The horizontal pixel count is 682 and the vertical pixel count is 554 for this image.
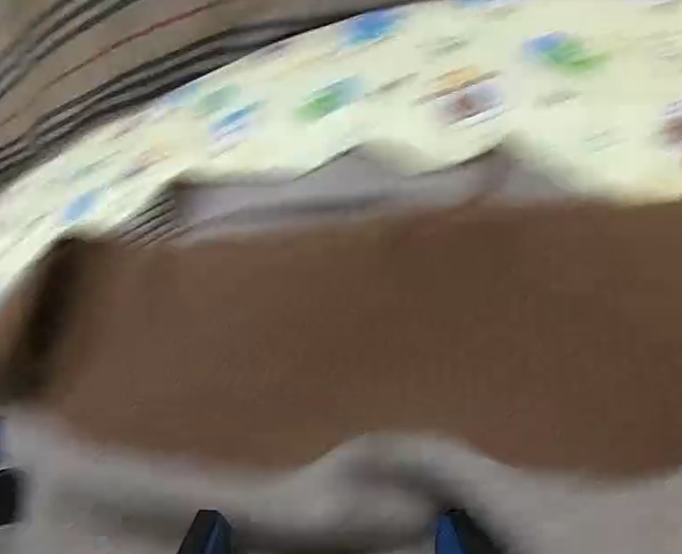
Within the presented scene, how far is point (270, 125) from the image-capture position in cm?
25.0

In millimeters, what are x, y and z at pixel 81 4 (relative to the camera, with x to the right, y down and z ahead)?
(-166, -190, 307)

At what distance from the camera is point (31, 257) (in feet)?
1.07

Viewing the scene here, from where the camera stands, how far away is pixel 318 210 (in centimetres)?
19.9

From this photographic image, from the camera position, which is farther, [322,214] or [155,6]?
[155,6]

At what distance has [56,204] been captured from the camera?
35.6 cm

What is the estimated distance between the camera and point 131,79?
1.148ft

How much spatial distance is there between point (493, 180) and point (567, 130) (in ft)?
0.12

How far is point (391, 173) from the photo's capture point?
7.68 inches

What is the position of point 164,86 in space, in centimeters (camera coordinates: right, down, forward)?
(-11.6, -13.3, 34.6)

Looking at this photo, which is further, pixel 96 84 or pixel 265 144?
pixel 96 84

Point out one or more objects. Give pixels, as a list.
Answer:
- brown band (516,348)

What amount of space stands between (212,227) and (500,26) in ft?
0.50

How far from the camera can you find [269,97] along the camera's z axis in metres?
0.26

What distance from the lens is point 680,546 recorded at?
0.09m

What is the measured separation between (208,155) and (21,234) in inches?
8.08

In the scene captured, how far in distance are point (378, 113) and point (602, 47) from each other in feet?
0.32

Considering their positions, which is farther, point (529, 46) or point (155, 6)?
point (155, 6)
